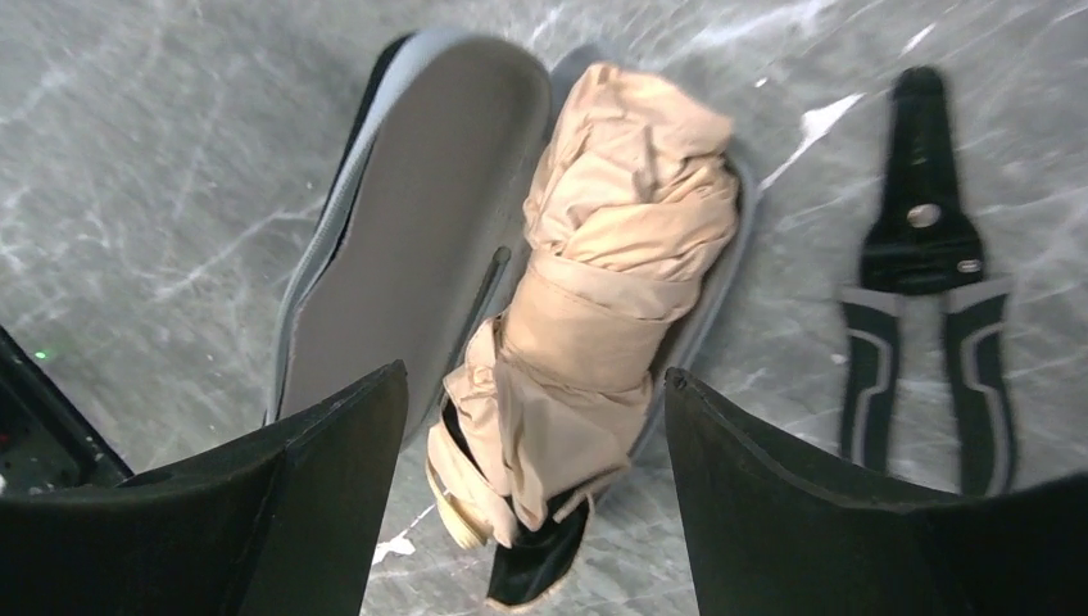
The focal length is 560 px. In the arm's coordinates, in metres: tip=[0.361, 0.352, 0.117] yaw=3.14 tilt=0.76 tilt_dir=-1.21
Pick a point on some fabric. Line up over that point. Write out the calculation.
Fabric: pixel (633, 191)
Spot straight below the gripper: (574, 342)
Error right in the picture: about 0.019 m
Error up in the picture: about 0.049 m
Picture right, in the arm's axes = (cos(yaw), sin(yaw)) = (cos(3.14), sin(3.14)) = (-1.000, 0.002)
Picture up, in the arm's axes = (-sin(yaw), cos(yaw)) = (-0.002, -1.000)
Move = error right * picture right + error up * picture up = 0.019 * (-1.000, 0.002) + 0.049 * (-0.002, -1.000) = (-0.019, -0.049) m
Target = tip + move = (0.361, 0.352) + (-0.019, -0.049) = (0.342, 0.303) m
Length of the move = sqrt((-0.019)^2 + (-0.049)^2) = 0.053 m
Lined up to begin with (within 0.02 m)? 0.053 >= 0.02, so no
